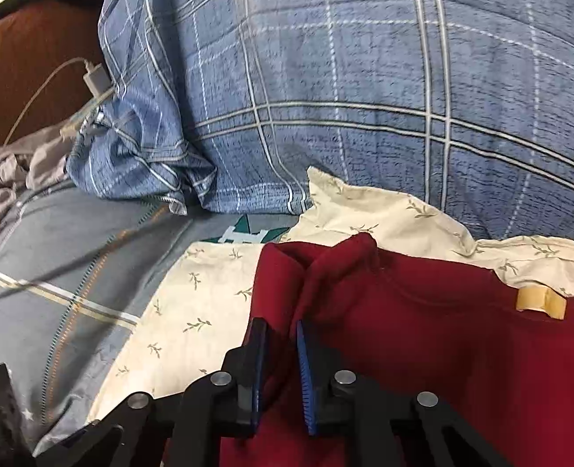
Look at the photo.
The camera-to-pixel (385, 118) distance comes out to 6.9 in.
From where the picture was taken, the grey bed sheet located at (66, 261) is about 9.4 in away.
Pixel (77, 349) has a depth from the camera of 8.7 in.
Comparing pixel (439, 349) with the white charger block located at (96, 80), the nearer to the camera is pixel (439, 349).
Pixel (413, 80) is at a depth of 5.9 in.
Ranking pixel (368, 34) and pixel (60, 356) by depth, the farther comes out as pixel (60, 356).
